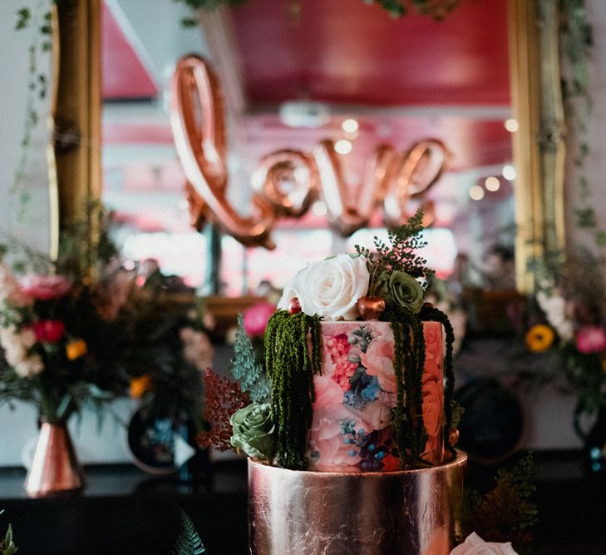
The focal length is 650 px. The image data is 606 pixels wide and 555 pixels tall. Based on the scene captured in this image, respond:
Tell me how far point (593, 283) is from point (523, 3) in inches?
38.5

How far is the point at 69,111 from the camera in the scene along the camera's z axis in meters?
2.07

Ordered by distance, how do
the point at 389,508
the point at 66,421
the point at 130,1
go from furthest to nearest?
the point at 130,1, the point at 66,421, the point at 389,508

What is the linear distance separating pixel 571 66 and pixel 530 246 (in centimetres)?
64

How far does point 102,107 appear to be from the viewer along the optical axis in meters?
2.10

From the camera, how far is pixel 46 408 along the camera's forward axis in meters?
1.75

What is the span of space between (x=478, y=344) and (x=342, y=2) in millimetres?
1230

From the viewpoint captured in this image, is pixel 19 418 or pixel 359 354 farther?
pixel 19 418

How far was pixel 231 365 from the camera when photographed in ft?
3.19

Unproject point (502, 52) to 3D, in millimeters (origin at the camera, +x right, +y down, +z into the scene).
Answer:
(692, -779, 2271)

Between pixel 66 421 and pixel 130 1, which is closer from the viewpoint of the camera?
pixel 66 421

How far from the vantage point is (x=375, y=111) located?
2.21 m

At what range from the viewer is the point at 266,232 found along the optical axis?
2.11m

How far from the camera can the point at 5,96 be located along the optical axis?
2043 millimetres

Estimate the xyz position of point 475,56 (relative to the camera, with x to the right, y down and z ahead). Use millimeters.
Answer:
(593, -762, 2256)

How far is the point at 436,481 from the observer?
84 centimetres

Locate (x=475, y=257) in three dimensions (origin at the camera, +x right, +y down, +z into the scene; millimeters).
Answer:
(565, -66, 2150)

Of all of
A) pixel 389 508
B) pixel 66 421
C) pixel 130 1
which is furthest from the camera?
pixel 130 1

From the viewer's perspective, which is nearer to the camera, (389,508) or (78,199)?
(389,508)

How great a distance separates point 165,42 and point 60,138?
465mm

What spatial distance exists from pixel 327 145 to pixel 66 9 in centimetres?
93

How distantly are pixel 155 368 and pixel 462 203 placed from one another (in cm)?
111

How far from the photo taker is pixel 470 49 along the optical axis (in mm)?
2264
